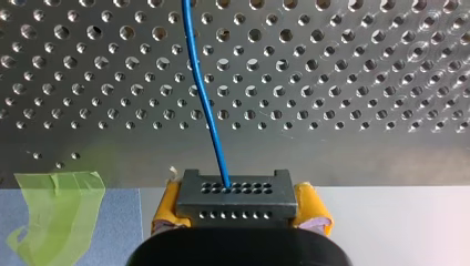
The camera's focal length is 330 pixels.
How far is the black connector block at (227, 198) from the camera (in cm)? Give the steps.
True span ≈ 4.1 cm
Endpoints: (177, 198), (294, 198)
Apparent span = 294 - 177 = 117 px
Depth = focal length × true span / apparent span = 330 × 4.1 / 117 = 11.6 cm
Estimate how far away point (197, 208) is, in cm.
11.5
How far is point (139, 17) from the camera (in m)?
0.204
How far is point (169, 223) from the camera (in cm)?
11.4
